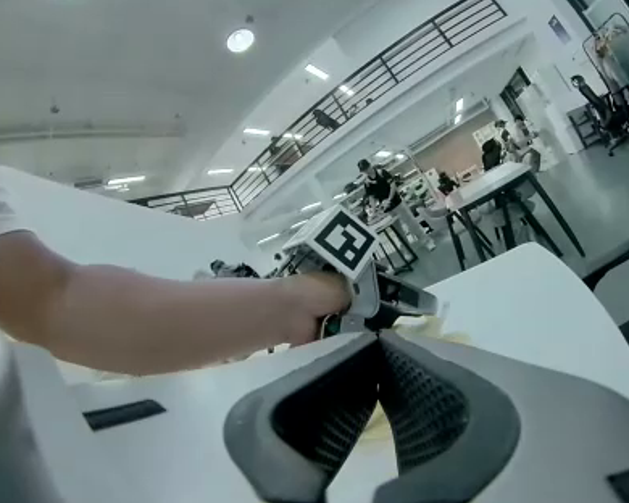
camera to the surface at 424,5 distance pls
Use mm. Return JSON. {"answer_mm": 3035}
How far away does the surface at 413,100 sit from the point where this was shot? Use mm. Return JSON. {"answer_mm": 3749}
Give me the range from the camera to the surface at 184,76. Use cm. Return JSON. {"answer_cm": 478.4}
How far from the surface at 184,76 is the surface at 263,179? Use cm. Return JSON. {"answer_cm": 321.2}
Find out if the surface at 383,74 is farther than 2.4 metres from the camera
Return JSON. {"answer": true}
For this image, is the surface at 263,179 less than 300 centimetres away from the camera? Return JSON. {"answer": false}
